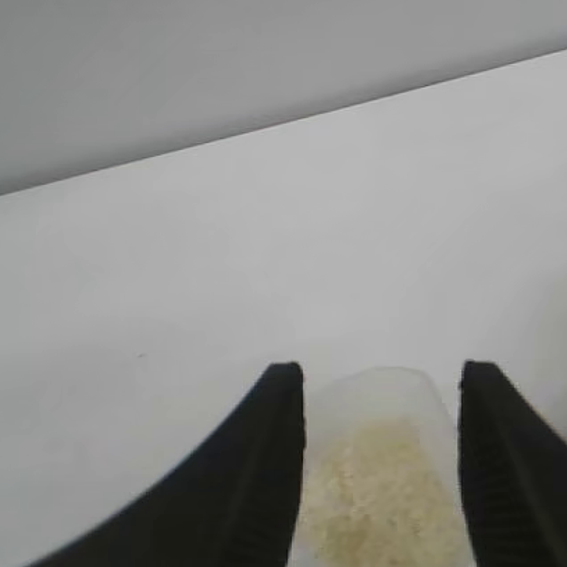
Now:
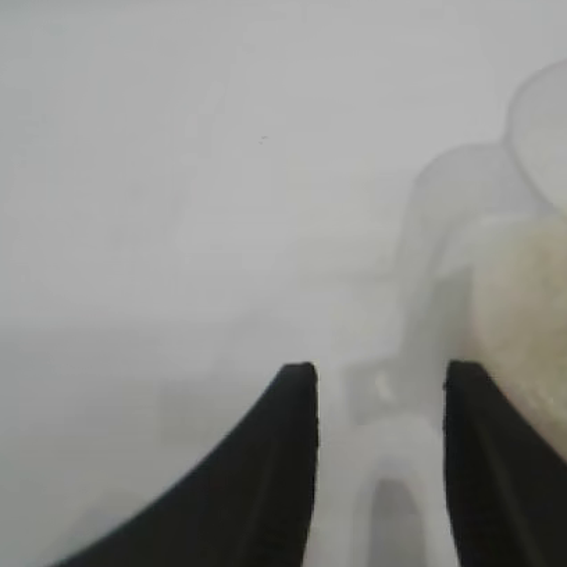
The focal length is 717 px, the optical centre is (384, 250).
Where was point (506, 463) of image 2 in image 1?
on the gripper
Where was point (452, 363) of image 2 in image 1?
on the gripper
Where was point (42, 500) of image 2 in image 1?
out of view
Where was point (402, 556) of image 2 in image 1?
out of view
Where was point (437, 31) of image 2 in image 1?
[228, 226]
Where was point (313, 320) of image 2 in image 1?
out of view
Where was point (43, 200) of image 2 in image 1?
out of view
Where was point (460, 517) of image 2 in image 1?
on the gripper
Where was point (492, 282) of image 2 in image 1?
hidden
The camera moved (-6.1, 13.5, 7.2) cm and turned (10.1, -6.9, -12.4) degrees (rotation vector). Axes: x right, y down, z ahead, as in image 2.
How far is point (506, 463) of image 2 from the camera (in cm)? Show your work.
Same point in image 1: it moves with the camera, so can't triangulate
Depth by eye: about 8.9 cm
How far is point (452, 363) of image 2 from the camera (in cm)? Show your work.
Same point in image 1: it moves with the camera, so can't triangulate
Depth by eye: about 12.0 cm
